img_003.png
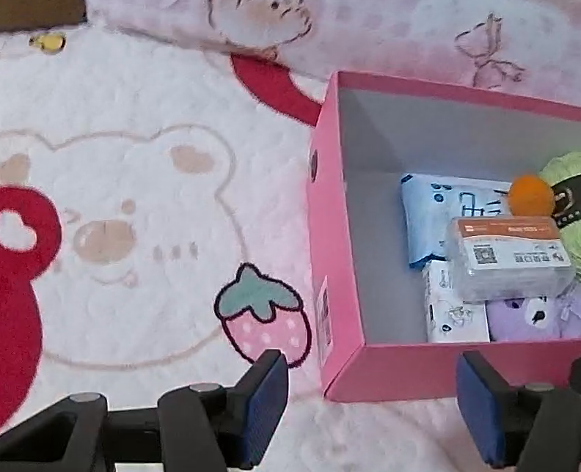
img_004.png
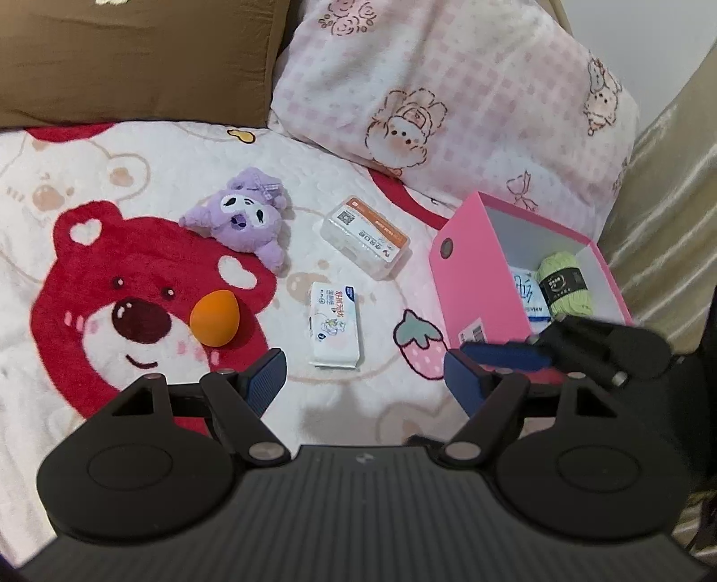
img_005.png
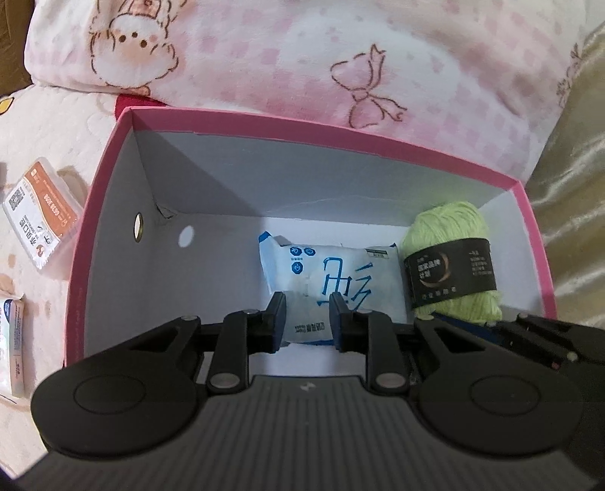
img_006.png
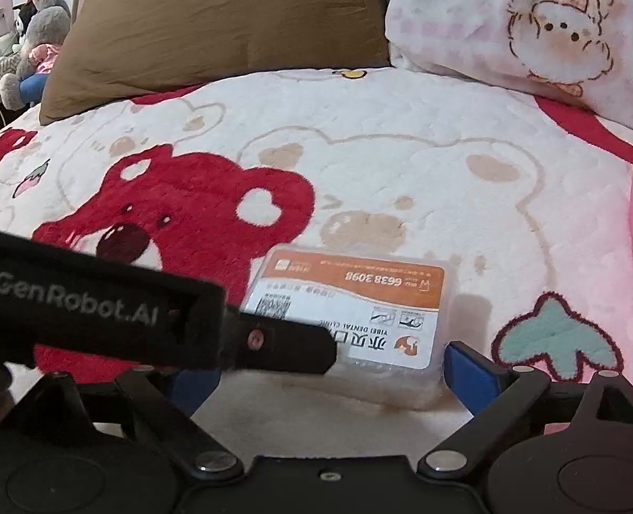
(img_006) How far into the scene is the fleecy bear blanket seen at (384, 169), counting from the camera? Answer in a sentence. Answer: Measured from the camera, the fleecy bear blanket seen at (384, 169) is 25.6 cm away.
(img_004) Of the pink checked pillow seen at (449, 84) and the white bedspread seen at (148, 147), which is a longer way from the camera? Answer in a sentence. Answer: Between the pink checked pillow seen at (449, 84) and the white bedspread seen at (148, 147), the object deeper in the scene is the pink checked pillow.
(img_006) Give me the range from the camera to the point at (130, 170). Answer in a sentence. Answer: Along the camera's viewing axis, the point at (130, 170) is 33.8 cm out.
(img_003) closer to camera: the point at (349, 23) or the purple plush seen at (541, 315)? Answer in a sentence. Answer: Comparing the point at (349, 23) with the purple plush seen at (541, 315), the nearer to the camera is the purple plush seen at (541, 315).
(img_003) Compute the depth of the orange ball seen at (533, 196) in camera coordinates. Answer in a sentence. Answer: The range from the camera to the orange ball seen at (533, 196) is 41.0 cm.
